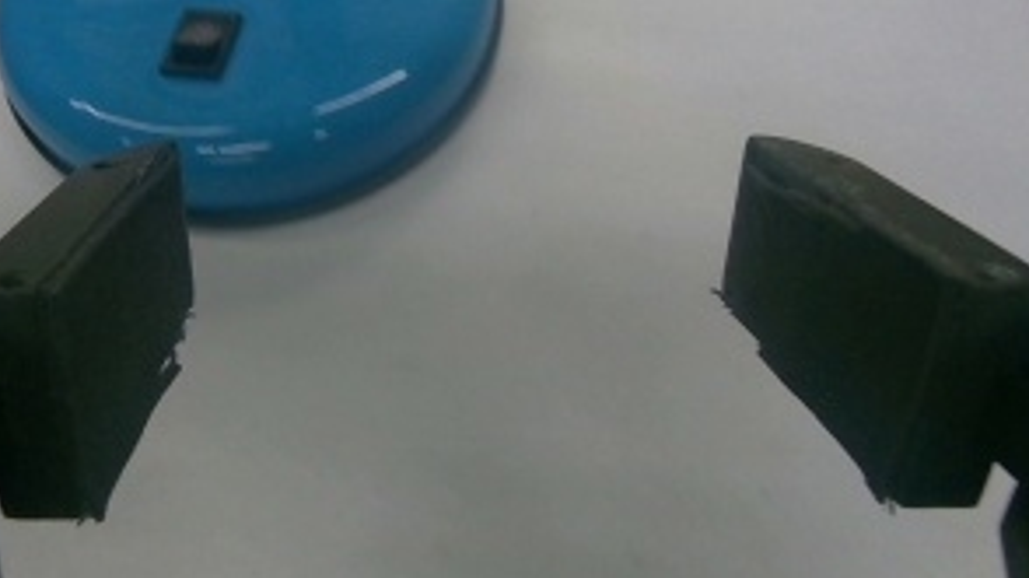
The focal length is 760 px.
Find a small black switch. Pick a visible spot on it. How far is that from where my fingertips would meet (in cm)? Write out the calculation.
Where the fingertips would meet: pixel (464, 250), depth ≈ 11.2 cm
Small black switch: pixel (201, 40), depth ≈ 18.2 cm
Forward = object depth − fingertip depth = 18.2 − 11.2 = 7.0 cm
Right of the fingertips ≈ -5.7 cm
Down from the fingertips ≈ -4.5 cm
Distance = √(forward² + right² + down²) = √(7.0² + (-5.7)² + (-4.5)²) = 10.1 cm
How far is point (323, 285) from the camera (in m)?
0.176
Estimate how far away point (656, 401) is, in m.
0.160
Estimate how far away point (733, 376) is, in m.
0.162
